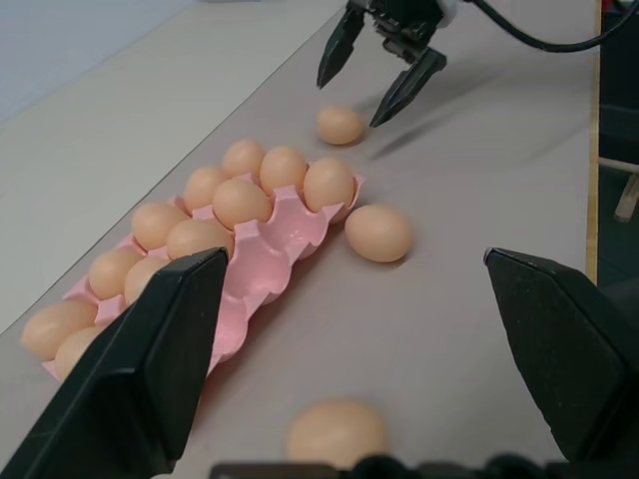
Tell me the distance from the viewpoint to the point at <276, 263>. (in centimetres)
26.1 cm
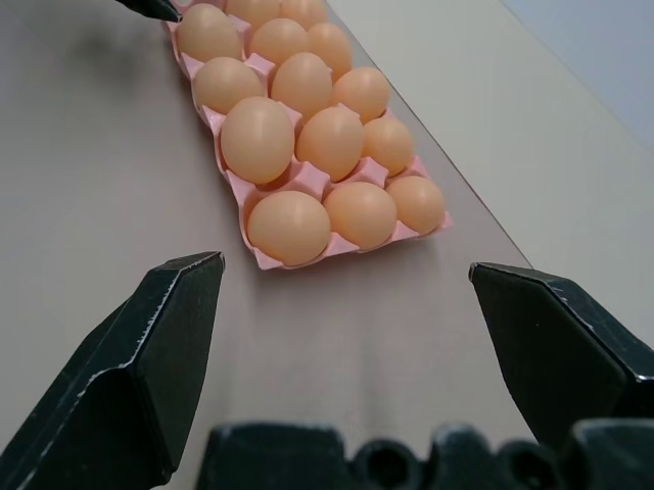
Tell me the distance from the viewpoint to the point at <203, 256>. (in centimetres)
9.3 cm
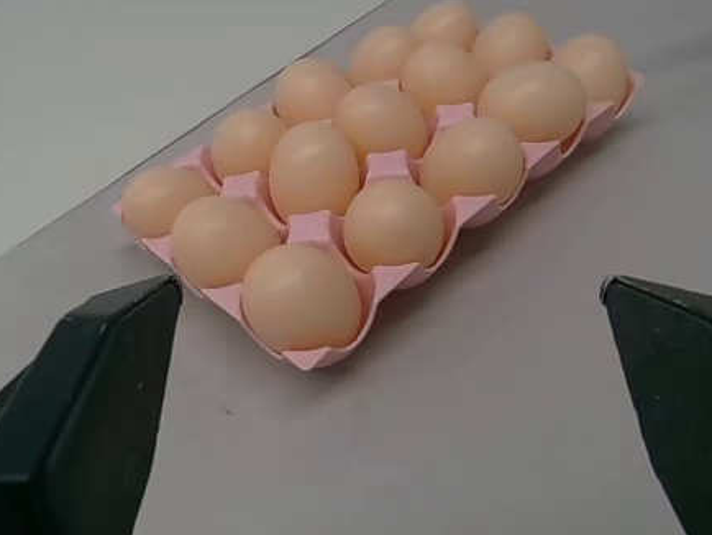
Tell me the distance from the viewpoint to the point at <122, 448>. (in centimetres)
7.6 cm
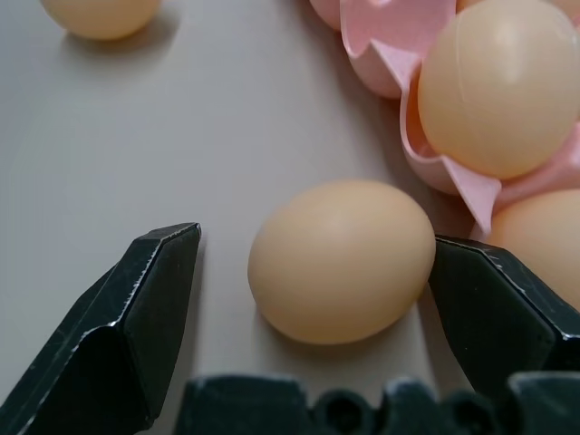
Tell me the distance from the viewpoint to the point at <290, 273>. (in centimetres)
7.8 cm
